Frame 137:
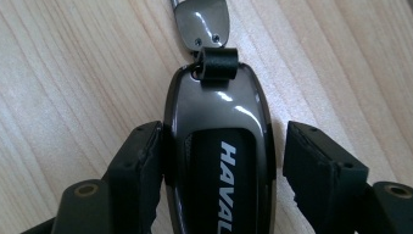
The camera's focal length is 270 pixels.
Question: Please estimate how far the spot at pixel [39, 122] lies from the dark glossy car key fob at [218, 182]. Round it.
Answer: 0.08 metres.

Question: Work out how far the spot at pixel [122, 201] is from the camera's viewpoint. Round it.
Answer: 0.06 metres.

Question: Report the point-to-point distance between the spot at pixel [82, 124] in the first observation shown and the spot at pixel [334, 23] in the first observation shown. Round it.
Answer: 0.11 metres.

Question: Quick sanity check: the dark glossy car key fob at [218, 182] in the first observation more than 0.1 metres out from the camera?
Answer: No.

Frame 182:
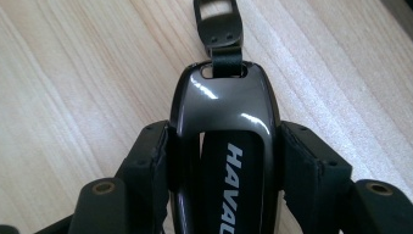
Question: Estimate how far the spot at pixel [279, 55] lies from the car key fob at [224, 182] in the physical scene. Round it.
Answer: 0.08 metres.

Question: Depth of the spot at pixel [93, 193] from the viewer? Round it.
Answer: 0.06 metres.

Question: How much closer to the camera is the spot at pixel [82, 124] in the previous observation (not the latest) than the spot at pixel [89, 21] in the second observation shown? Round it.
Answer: 0.04 metres.

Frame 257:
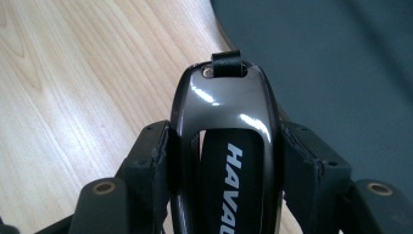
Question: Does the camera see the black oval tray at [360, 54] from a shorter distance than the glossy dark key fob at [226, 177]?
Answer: No.

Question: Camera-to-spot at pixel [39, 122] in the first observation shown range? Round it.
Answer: 0.11 metres.

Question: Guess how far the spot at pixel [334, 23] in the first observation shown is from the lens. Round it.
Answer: 0.11 metres.

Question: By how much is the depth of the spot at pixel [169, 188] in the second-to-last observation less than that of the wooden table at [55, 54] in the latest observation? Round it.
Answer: 0.16 metres.

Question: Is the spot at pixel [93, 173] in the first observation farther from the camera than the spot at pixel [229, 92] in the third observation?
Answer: Yes.

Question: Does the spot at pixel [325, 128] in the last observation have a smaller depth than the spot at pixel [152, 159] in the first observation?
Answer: No.

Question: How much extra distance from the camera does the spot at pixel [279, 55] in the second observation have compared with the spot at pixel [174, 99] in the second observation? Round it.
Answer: 0.05 metres.

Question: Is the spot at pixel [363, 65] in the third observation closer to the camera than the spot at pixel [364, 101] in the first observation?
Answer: No.

